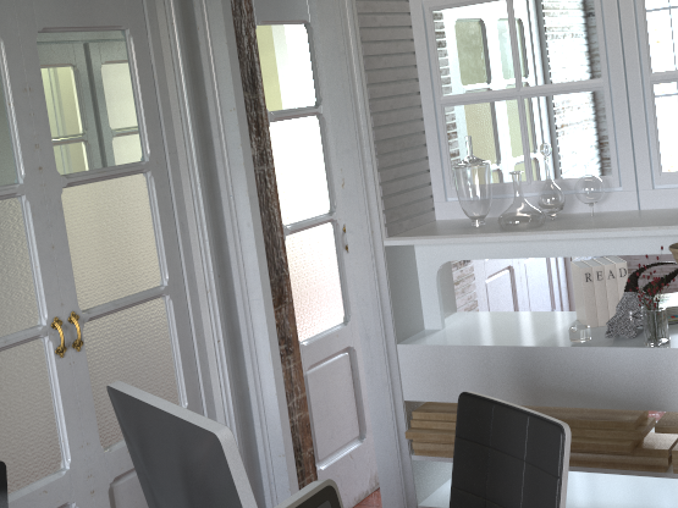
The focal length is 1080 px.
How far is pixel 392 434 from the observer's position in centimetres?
357

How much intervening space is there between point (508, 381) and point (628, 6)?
121 centimetres

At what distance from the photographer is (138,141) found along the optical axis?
3566 mm

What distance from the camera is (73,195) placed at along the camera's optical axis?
334cm

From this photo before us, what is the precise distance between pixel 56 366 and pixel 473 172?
4.50 feet

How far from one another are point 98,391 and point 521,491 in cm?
149

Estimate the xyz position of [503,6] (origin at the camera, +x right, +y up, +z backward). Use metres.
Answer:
(0.54, 0.81, -3.46)

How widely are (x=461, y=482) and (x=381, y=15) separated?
61.9 inches

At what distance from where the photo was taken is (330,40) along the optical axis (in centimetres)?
343

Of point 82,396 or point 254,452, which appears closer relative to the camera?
point 82,396

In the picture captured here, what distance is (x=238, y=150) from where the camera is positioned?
12.2ft

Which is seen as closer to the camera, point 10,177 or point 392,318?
point 10,177

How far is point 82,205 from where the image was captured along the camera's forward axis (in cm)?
337

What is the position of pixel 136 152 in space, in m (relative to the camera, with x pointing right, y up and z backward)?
(-0.65, 0.33, -3.56)

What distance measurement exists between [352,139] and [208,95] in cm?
59

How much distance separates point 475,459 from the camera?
8.61ft

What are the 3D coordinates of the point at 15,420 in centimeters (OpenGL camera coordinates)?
(-90, -46, -316)

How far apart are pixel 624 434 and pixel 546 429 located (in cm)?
87

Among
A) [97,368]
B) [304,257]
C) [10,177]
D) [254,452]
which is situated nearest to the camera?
[10,177]

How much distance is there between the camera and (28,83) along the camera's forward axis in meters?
3.19

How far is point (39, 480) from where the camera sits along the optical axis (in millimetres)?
3225

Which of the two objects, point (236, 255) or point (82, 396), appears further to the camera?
point (236, 255)

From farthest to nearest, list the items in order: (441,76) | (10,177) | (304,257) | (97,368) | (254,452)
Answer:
(304,257), (254,452), (441,76), (97,368), (10,177)
